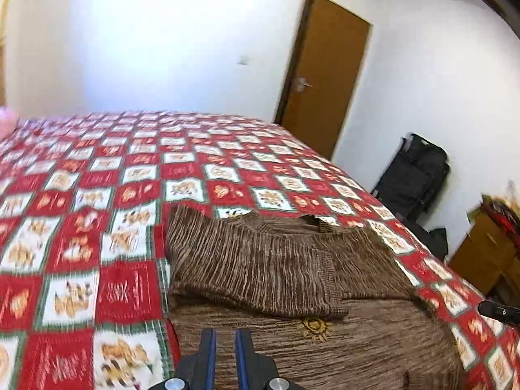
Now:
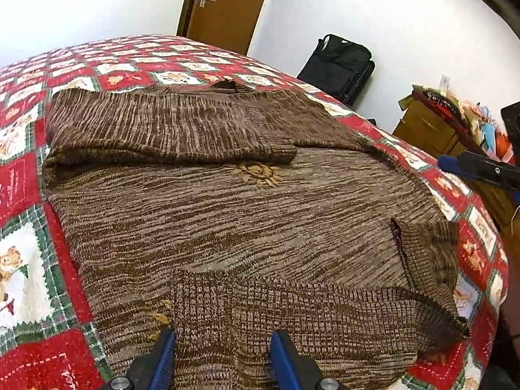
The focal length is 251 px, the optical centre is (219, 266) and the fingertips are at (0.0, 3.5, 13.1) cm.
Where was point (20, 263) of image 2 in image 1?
[147, 361]
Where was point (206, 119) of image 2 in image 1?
[289, 270]
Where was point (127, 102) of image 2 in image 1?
[232, 236]
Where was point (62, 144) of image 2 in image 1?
[184, 281]
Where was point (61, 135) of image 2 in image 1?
[181, 267]
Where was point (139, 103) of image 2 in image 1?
[241, 239]
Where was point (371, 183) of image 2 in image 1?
[404, 335]
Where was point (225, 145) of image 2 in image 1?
[298, 301]
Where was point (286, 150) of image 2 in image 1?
[341, 311]
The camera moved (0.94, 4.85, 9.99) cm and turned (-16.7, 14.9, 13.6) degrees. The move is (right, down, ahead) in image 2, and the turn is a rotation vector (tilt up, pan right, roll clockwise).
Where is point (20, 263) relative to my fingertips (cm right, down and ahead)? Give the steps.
Match in image 1: (147, 361)
Lens distortion: too large to triangulate
Depth ≈ 11.7 cm
Right of the camera ≈ -12.2 cm
Down from the camera ≈ -0.2 cm
Offset = (right, down, depth) - fingertips = (-12.2, -0.2, 11.7) - (0.0, 3.5, 13.1) = (-12.2, -3.7, -1.4) cm
Would closing now pinch that exact spot? no
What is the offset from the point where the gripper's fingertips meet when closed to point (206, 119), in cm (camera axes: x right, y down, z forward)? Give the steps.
Match in image 1: (289, 270)
Lens distortion: too large to triangulate
Depth ≈ 22.6 cm
Right of the camera ≈ -1.3 cm
Down from the camera ≈ -15.2 cm
Offset = (right, down, depth) - fingertips = (-1.3, -15.2, 22.6) - (0.0, 3.5, 13.1) = (-1.3, -18.7, 9.5) cm
Would closing now pinch that exact spot? no
